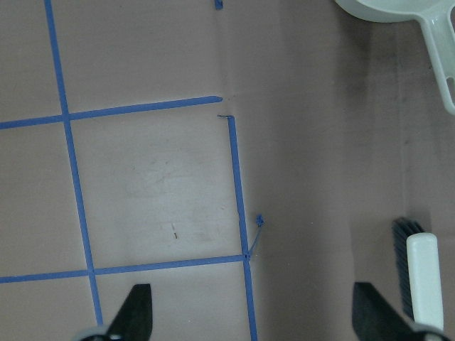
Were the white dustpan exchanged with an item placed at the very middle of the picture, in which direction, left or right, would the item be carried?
right
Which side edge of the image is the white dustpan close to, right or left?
right
